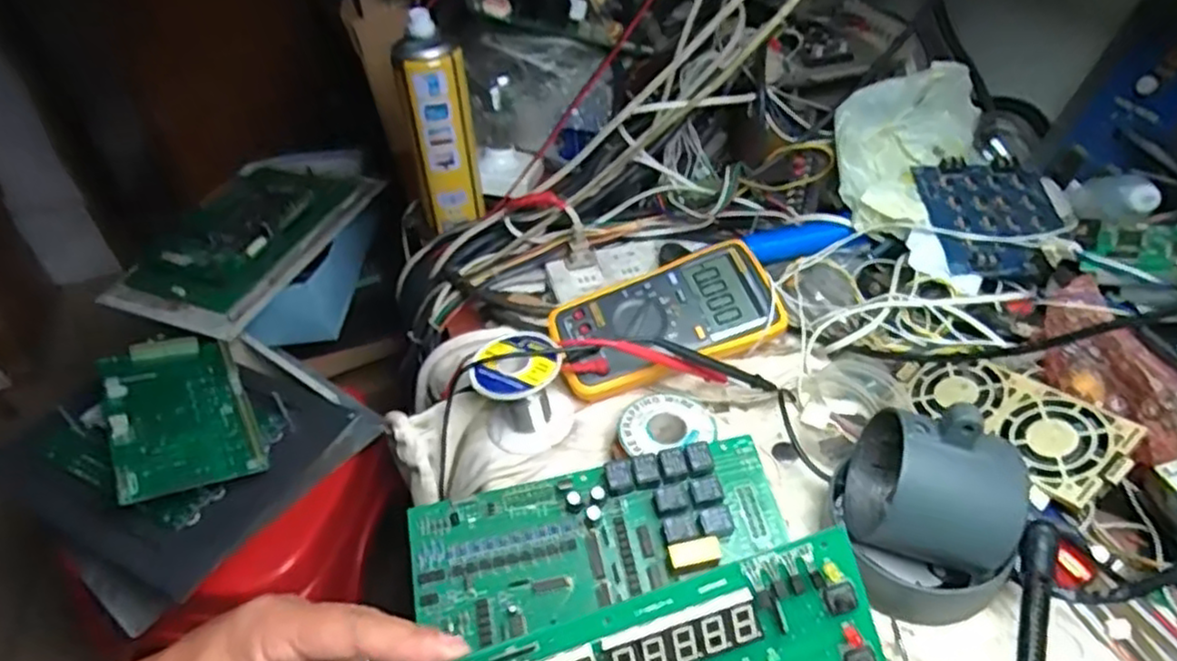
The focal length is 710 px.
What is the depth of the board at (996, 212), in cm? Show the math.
Edge pixels: (929, 219), (1062, 219)
True size across the line of sight ≈ 11.0 cm
Size in the image = 1062 − 929 = 133 px
Depth = focal length × true size ÷ size in the image = 710 × 11.0 ÷ 133 = 58.7 cm
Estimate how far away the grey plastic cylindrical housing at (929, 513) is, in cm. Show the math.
Edge pixels: (955, 403), (953, 624)
True size across the line of sight ≈ 12.7 cm
Size in the image = √((955 − 953)² + (624 − 403)²) = 221 px
Depth = focal length × true size ÷ size in the image = 710 × 12.7 ÷ 221 = 40.8 cm
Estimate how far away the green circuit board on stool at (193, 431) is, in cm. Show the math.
Edge pixels: (108, 444), (253, 408)
True size across the line of sight ≈ 14.5 cm
Size in the image = √((253 − 108)² + (444 − 408)²) = 149 px
Depth = focal length × true size ÷ size in the image = 710 × 14.5 ÷ 149 = 69.1 cm
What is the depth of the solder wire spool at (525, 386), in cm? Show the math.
Edge pixels: (501, 336), (543, 452)
True size across the line of sight ≈ 9.0 cm
Size in the image = √((543 − 501)² + (452 − 336)²) = 123 px
Depth = focal length × true size ÷ size in the image = 710 × 9.0 ÷ 123 = 52.0 cm
